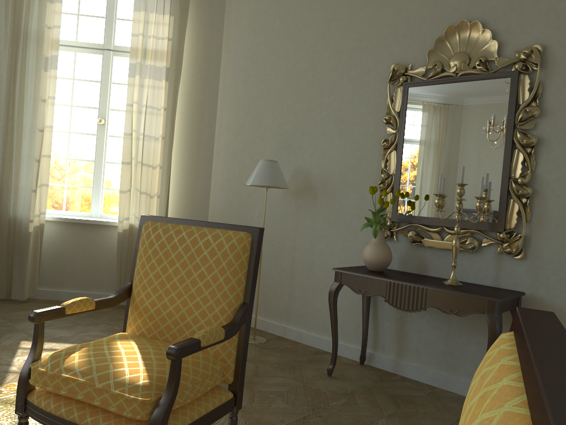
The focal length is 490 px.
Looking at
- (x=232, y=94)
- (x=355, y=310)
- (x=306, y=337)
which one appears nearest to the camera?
(x=355, y=310)

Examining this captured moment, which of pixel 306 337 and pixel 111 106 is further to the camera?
pixel 111 106

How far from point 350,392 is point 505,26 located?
2632 millimetres

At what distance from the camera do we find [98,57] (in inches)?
211

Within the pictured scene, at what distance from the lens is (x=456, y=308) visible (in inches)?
113

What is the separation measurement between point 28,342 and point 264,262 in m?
2.04

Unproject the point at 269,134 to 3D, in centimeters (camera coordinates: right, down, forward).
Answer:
(-13, -74, 464)

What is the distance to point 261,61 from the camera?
475 centimetres

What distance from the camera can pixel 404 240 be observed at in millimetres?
3683

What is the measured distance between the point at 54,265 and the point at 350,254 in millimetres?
3120

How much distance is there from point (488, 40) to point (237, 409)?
2.83m

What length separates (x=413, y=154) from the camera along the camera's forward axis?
3.61m

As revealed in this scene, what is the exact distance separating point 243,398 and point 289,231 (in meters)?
1.76

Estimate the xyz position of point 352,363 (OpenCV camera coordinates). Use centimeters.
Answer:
(55, 118, 383)

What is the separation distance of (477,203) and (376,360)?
151 centimetres

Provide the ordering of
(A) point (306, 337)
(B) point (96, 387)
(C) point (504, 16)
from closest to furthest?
(B) point (96, 387) → (C) point (504, 16) → (A) point (306, 337)

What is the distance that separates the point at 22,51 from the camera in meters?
4.83

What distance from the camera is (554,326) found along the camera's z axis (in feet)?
1.87

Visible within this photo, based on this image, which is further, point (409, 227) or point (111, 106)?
point (111, 106)

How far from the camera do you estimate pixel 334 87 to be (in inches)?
164

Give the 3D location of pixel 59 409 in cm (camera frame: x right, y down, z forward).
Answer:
(-80, 70, 175)

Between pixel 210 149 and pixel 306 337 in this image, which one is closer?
pixel 306 337

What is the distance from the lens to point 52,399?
5.90 ft
